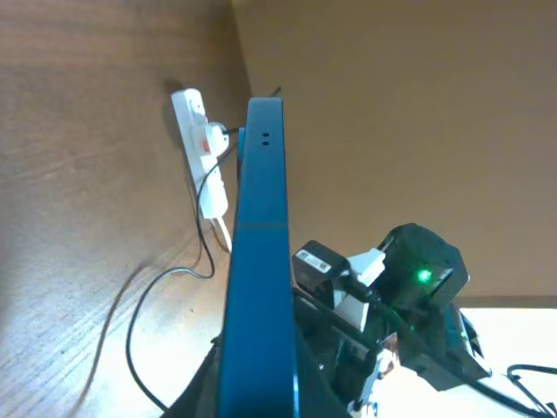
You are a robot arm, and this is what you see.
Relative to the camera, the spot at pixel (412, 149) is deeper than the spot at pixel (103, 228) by 46.5cm.
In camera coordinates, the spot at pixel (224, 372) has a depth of 6.5cm.
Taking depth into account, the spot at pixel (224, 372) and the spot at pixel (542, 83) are 92.7cm apart.
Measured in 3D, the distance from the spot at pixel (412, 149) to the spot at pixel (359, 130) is 12.8cm.
